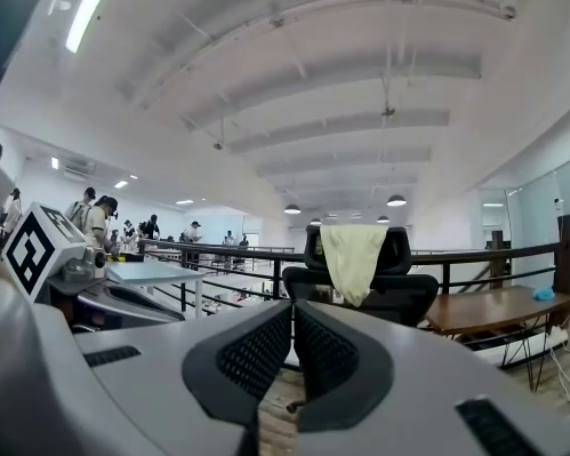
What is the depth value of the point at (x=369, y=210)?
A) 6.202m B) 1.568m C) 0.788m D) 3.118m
A
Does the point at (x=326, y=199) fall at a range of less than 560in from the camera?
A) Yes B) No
A
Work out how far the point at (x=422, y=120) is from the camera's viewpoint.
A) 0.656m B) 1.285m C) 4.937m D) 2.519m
D
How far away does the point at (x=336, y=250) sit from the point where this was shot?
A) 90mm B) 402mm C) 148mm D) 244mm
B
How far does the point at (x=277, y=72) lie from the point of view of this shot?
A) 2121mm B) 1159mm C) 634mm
A
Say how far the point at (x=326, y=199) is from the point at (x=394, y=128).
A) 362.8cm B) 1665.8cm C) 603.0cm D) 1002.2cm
A
